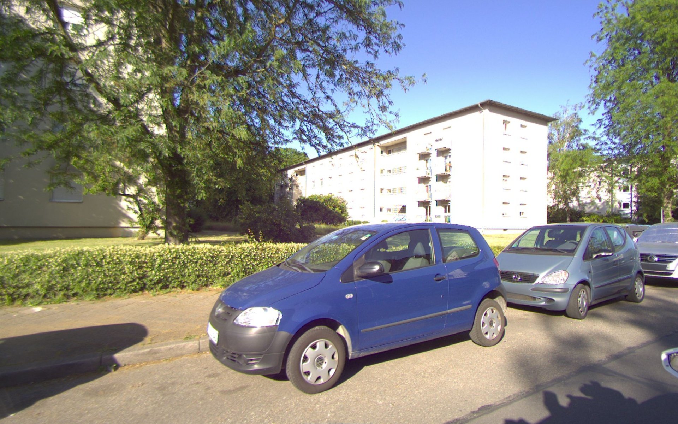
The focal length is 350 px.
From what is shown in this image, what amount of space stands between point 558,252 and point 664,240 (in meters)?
5.36

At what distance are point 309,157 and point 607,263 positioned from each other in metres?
64.7

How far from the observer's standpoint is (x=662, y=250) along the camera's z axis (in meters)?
8.59

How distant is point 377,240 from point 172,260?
4.85 m

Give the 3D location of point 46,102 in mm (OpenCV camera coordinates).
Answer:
(-8615, -3130, 10148)

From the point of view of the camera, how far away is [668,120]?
27.0 meters

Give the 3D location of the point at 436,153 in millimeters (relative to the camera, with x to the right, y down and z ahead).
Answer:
(11004, -6847, 40266)

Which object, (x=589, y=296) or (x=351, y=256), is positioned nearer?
(x=351, y=256)

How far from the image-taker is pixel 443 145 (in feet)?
125

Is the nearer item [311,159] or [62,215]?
[62,215]

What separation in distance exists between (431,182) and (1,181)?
36359mm

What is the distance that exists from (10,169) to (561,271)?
22332 mm

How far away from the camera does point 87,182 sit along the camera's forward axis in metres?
18.0

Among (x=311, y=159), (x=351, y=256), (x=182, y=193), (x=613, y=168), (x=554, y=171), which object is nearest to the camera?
(x=351, y=256)

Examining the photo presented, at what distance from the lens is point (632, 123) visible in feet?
96.7

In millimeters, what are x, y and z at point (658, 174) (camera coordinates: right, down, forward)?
(27127, -3284, 29779)

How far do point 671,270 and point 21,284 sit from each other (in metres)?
13.7

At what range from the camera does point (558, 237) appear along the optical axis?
26.6 feet

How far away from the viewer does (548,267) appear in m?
5.90

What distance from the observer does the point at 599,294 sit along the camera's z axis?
628cm

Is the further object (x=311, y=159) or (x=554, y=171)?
(x=311, y=159)

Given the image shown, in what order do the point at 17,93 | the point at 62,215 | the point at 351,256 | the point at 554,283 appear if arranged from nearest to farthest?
1. the point at 351,256
2. the point at 554,283
3. the point at 17,93
4. the point at 62,215

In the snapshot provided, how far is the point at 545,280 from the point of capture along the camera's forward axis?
582cm
